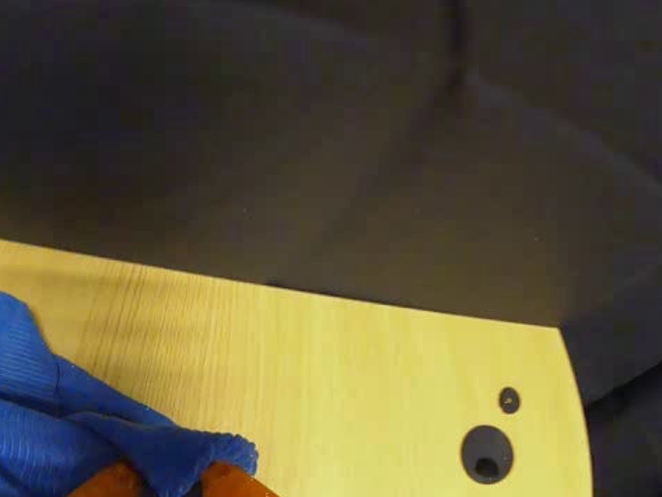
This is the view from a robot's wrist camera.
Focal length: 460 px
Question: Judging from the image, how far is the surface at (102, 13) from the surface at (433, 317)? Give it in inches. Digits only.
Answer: 12.9

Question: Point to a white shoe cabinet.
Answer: not in this picture

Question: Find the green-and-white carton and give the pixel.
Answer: no green-and-white carton in this image

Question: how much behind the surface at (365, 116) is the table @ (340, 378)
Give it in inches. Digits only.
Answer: 4.0

